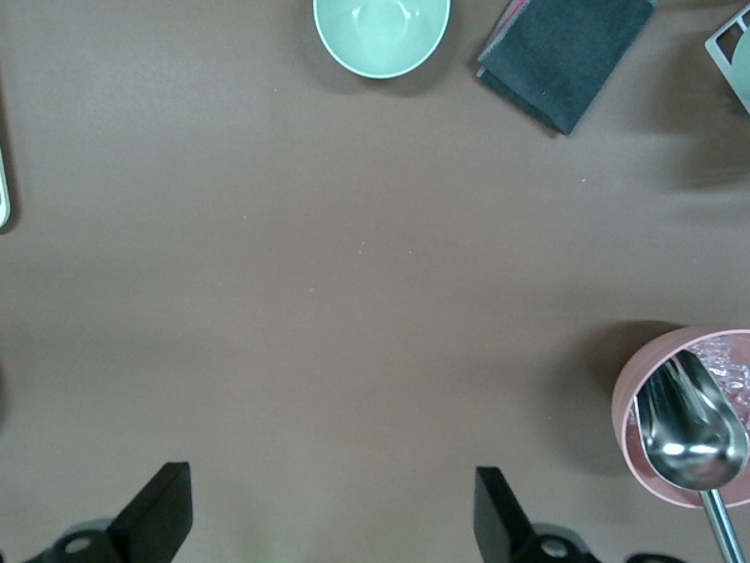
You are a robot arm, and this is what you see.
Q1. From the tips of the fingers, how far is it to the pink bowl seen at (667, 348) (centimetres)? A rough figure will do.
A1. ~42 centimeters.

